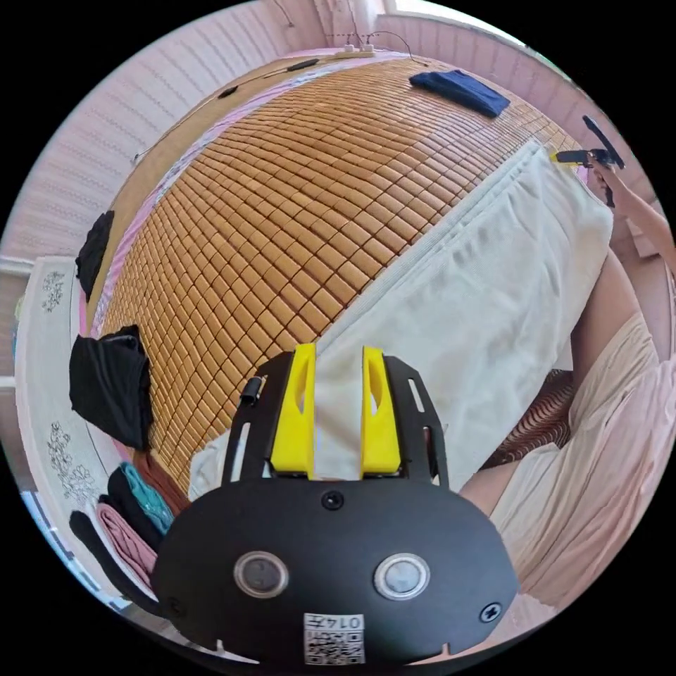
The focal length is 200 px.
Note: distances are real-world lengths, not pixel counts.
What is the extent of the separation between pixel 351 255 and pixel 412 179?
192 mm

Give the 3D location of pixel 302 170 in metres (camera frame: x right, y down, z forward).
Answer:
(-0.078, -0.348, 0.302)

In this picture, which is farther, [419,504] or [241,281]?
[241,281]

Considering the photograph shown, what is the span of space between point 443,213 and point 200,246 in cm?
47.5

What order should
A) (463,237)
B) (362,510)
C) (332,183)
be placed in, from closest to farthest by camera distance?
(362,510), (463,237), (332,183)

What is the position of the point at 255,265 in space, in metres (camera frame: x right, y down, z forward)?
(-0.147, -0.135, 0.304)

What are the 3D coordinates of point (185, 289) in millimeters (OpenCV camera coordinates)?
(-330, -115, 332)

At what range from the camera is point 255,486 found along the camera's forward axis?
1.83 inches

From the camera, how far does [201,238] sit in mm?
332

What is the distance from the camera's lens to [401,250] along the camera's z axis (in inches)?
10.31

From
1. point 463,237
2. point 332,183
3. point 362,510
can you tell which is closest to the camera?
point 362,510

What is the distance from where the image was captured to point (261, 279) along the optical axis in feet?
0.98

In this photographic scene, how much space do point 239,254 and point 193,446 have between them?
41.4 centimetres

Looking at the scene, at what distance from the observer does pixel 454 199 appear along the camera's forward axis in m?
0.25

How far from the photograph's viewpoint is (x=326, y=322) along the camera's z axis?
277 mm

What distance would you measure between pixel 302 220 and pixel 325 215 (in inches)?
1.61

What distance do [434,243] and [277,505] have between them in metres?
0.30

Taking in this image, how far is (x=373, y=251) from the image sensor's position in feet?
0.88

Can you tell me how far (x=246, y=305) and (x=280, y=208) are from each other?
7.49 inches

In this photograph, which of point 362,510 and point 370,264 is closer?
point 362,510

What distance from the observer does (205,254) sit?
1.072 ft

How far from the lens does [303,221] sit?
0.29m

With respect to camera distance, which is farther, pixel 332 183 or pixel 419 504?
pixel 332 183
